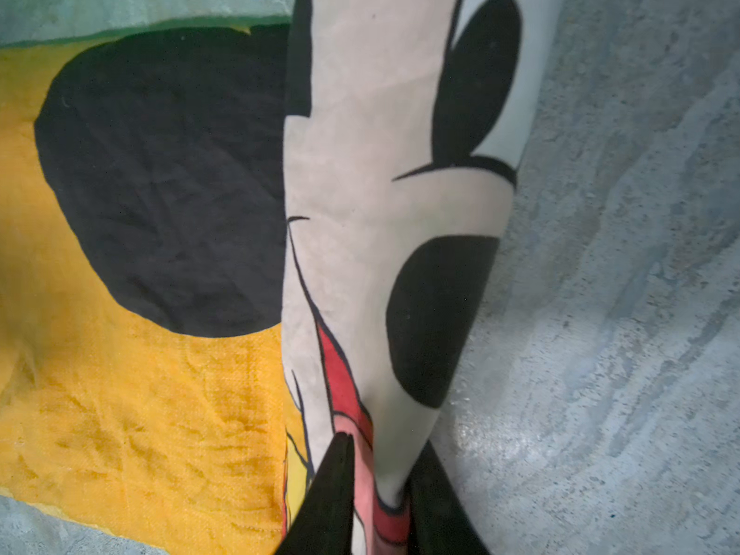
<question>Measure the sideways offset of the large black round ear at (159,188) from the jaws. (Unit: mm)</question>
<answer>My estimate is 107 millimetres left.</answer>
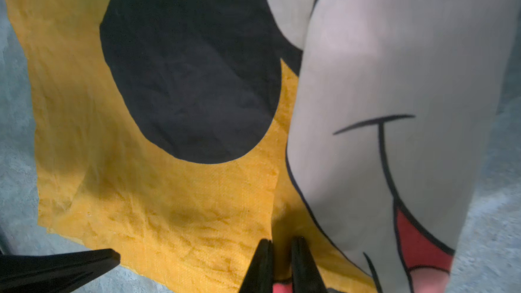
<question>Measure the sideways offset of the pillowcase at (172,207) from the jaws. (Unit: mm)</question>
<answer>My estimate is 88 millimetres left.</answer>
